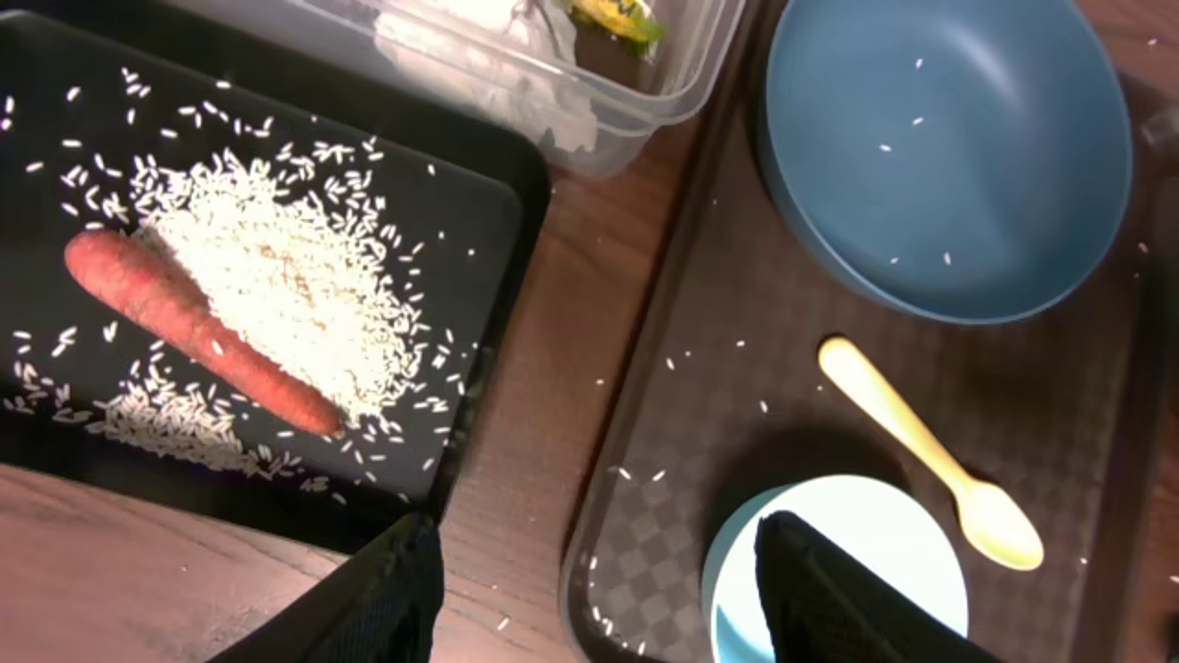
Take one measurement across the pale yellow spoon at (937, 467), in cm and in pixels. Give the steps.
Actual span ≈ 16.2 cm
Edges: (820, 350), (1036, 566)
Span in pixels = √((1036 − 820)² + (566 − 350)²) = 305 px
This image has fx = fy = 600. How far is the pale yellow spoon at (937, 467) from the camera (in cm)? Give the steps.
Distance from the camera = focal length × actual span ÷ span in pixels = 600 × 16.2 ÷ 305 = 31.9 cm
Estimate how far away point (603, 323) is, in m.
0.300
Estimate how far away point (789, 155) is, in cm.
31.9
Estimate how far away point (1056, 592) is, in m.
0.324
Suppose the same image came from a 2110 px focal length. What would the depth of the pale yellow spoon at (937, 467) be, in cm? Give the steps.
Distance from the camera = focal length × actual span ÷ span in pixels = 2110 × 16.2 ÷ 305 = 112.1 cm
